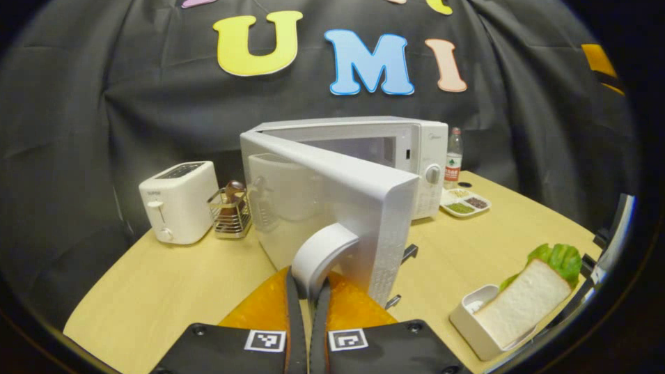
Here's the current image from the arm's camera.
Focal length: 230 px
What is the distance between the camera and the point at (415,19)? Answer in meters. Close to 0.744 meters.
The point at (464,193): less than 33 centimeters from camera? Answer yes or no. no
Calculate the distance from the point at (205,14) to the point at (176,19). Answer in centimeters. That's roughly 14.2 centimeters.
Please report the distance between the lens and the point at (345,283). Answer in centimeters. Looks like 12.3 centimeters.
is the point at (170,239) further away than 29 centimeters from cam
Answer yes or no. yes
